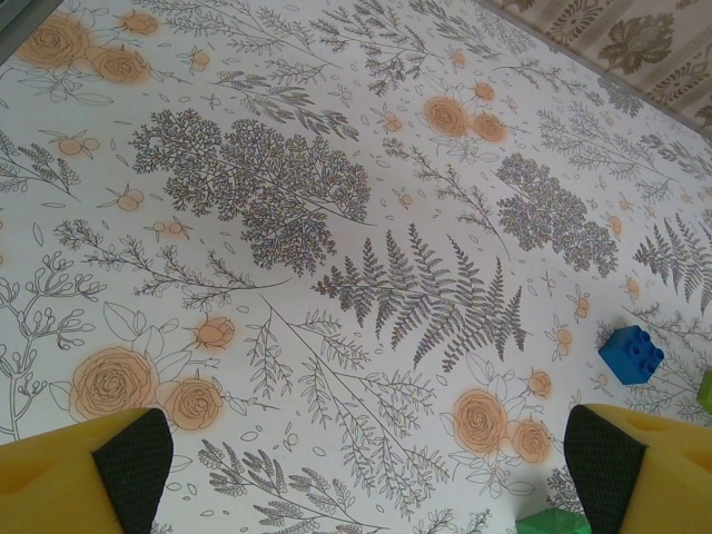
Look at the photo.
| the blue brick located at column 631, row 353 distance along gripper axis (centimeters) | 19 |
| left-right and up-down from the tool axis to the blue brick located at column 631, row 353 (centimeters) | right 20; down 12 |
